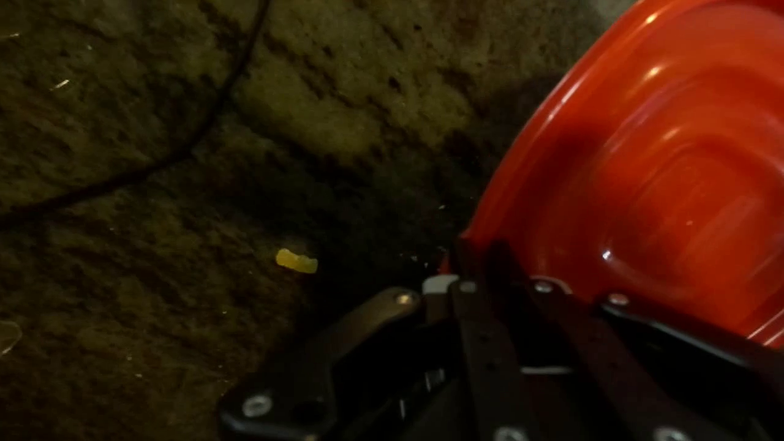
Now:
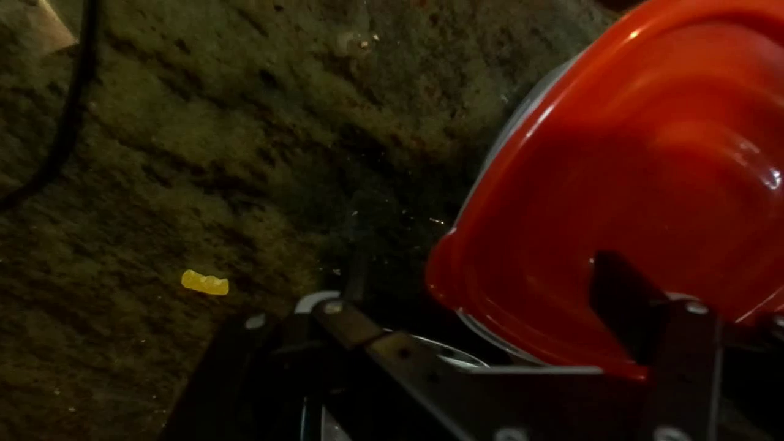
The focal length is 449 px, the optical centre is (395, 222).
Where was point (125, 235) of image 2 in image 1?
[233, 213]
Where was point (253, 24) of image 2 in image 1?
[392, 39]
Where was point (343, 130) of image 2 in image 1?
[447, 134]
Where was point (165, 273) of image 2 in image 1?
[260, 250]
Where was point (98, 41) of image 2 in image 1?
[256, 40]
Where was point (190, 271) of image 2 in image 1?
[285, 249]
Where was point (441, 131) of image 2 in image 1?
hidden
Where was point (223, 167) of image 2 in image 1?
[337, 158]
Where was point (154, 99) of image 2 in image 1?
[291, 94]
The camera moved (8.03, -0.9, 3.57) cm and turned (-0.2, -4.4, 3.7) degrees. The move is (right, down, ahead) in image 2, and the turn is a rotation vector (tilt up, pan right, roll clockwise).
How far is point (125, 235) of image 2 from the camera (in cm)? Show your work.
Match in image 1: (233, 213)
Lens distortion: small
Corrected for the turn = (233, 213) rotated by (0.2, 4.4, -3.7) degrees = (271, 221)
Parallax in x = 271 − 125 = 146 px
Pixels from centre = 271 − 395 = -124 px
Depth = (focal length × move right − pixels from centre × move ahead) ÷ parallax = (449 × 8.03 − (-124) × 3.57) ÷ 146 = (3605.47 − (-442.68)) ÷ 146 = 4048.15 ÷ 146 = 27.7 cm
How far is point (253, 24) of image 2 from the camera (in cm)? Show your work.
Match in image 1: (392, 39)
Lens distortion: small
Corrected for the turn = (392, 39) rotated by (0.2, 4.4, -3.7) degrees = (415, 36)
Parallax in x = 415 − 253 = 162 px
Pixels from centre = 415 − 395 = 20 px
Depth = (focal length × move right − pixels from centre × move ahead) ÷ parallax = (449 × 8.03 − 20 × 3.57) ÷ 162 = (3605.47 − 71.4) ÷ 162 = 3534.07 ÷ 162 = 21.8 cm
